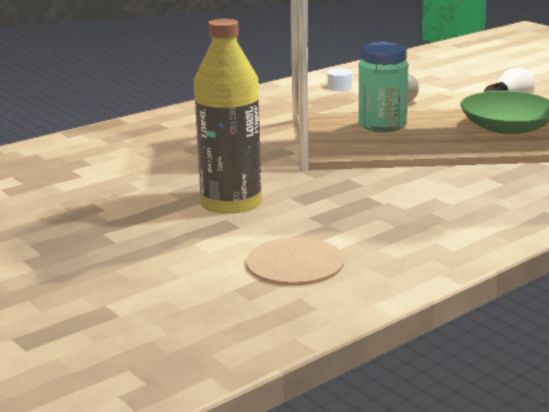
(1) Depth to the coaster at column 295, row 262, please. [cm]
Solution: around 97.5 cm
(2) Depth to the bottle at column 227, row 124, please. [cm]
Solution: around 105.2 cm
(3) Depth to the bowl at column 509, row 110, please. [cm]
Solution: around 133.7 cm
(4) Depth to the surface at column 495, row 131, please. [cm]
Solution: around 126.5 cm
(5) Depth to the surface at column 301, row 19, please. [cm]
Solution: around 112.5 cm
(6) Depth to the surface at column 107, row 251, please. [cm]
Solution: around 101.8 cm
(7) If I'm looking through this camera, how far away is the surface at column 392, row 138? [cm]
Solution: around 127.2 cm
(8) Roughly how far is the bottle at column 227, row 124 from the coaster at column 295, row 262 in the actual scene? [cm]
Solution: around 17.4 cm
